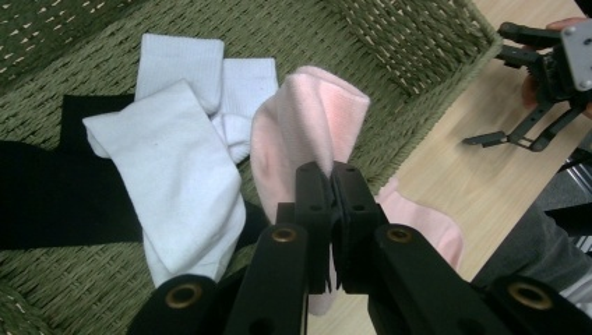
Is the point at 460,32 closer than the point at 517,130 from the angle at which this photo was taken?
Yes

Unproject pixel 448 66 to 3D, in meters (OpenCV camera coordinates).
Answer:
(0.133, -0.088, 0.262)

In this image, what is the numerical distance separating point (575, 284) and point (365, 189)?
52.1cm

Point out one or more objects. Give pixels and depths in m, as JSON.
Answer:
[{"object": "pink sock", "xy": [314, 126], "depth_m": 0.111}, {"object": "green woven basket", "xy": [419, 48], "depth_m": 0.274}]

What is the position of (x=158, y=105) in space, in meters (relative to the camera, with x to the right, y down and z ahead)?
(-0.108, -0.049, 0.237)

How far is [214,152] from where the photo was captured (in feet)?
0.806

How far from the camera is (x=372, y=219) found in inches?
3.11

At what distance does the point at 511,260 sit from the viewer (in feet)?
1.417

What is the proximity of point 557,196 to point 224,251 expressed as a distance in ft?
5.014

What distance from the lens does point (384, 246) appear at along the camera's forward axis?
68 mm

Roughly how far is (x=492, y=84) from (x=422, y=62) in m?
0.151

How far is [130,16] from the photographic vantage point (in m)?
0.268

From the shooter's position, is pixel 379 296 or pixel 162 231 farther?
pixel 162 231

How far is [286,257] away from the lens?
0.063m

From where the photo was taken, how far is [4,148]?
0.216m

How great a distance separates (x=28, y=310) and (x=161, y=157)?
5.63 inches

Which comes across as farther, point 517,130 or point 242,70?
point 517,130

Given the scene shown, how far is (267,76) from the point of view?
284 mm
